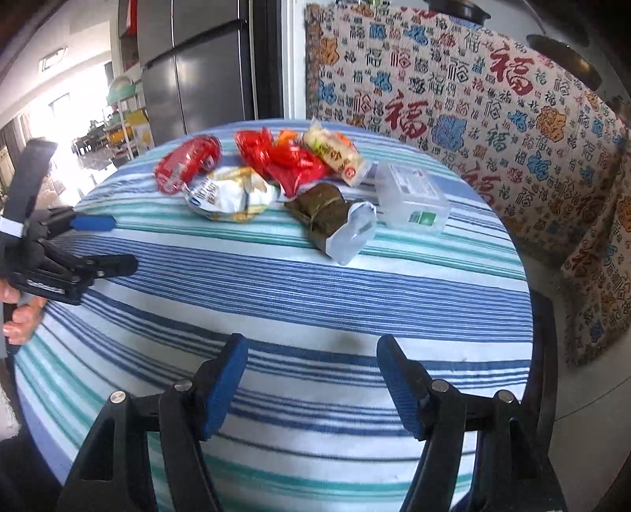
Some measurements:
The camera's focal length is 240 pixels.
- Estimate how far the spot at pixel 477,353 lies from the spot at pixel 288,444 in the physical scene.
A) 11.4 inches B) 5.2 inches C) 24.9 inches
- B
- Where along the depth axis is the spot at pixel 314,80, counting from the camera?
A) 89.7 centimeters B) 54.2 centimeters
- B
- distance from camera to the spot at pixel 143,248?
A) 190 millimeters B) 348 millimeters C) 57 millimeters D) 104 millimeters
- A
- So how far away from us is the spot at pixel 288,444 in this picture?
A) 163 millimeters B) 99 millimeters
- B
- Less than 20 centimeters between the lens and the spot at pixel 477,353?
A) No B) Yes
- B
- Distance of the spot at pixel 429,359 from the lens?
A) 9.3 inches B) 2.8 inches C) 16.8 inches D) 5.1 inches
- D
